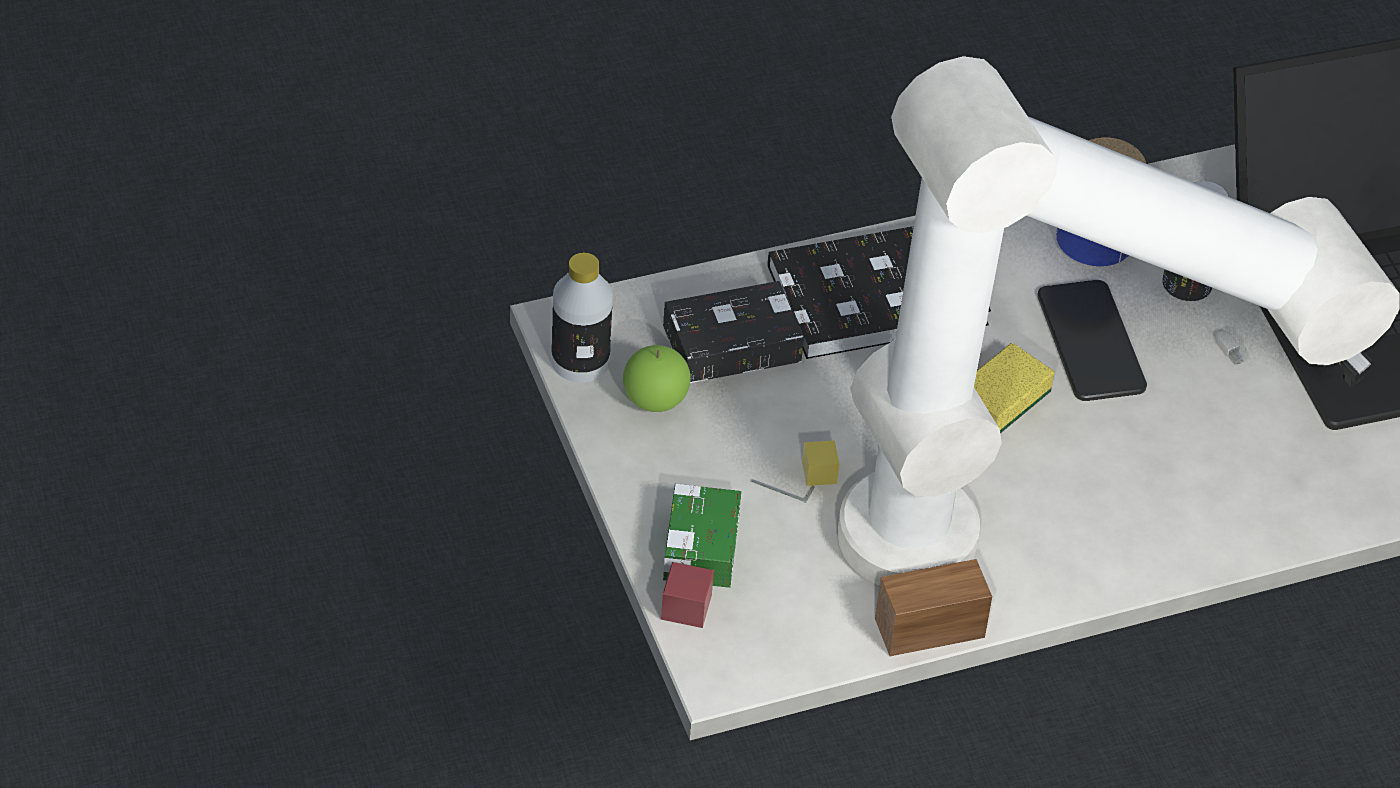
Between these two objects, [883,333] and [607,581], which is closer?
[883,333]

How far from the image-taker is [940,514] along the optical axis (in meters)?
3.333

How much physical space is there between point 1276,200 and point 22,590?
1.714 metres

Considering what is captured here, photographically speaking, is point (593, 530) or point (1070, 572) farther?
point (593, 530)

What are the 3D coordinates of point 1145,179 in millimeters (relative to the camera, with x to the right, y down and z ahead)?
(392, -189, 3048)

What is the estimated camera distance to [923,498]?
10.841 feet

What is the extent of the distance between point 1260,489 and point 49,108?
7.195 ft

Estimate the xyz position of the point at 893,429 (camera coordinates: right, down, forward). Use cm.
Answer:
(18.0, 3.3, 323.0)

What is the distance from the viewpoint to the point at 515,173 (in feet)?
16.257

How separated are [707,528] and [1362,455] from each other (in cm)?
68.8

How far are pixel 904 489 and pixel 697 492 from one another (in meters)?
0.216

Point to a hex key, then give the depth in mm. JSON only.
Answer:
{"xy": [785, 492], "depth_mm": 3442}

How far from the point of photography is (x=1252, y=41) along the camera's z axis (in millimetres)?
5222

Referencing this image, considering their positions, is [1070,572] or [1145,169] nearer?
[1145,169]

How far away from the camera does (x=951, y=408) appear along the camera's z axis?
3.213 meters

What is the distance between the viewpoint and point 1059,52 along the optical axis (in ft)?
17.008

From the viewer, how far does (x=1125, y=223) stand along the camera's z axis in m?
3.043

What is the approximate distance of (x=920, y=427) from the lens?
126.30 inches
